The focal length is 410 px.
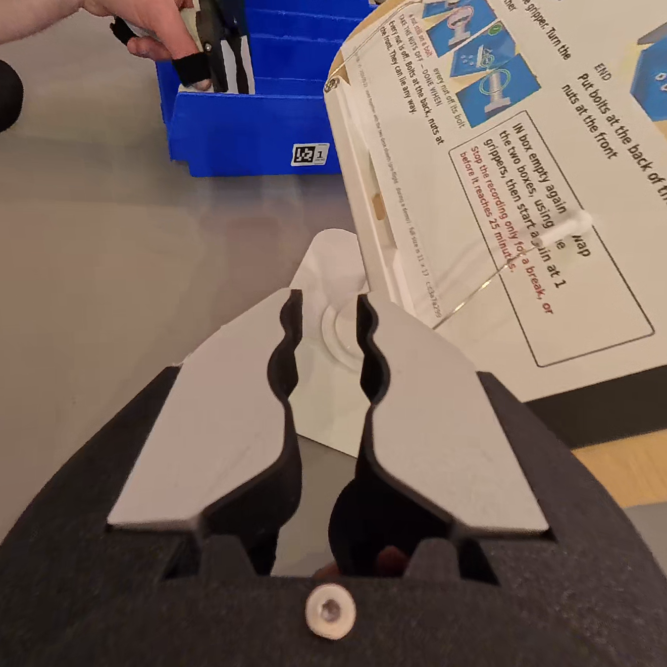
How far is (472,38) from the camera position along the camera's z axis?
9.28 inches

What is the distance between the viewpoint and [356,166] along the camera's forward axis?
22.7 cm

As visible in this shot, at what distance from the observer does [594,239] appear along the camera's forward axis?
16.8 centimetres

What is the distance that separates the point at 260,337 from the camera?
10.2 cm

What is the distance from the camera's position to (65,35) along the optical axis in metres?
0.512

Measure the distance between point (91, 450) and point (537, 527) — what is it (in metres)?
0.076

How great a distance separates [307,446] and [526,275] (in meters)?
0.218

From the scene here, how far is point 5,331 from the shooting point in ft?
1.057

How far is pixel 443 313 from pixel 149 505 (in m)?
0.153

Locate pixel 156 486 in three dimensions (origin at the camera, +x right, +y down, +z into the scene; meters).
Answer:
(-0.029, 0.025, 0.067)

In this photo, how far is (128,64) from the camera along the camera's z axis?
1.671 feet

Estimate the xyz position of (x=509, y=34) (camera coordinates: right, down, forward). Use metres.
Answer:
(0.096, -0.163, 0.222)

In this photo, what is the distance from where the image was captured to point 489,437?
78mm

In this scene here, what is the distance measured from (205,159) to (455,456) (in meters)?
0.427

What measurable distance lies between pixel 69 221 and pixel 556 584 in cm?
45.3

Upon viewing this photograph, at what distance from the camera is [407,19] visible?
10.66 inches

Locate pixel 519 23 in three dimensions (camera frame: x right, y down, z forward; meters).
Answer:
(0.101, -0.167, 0.220)
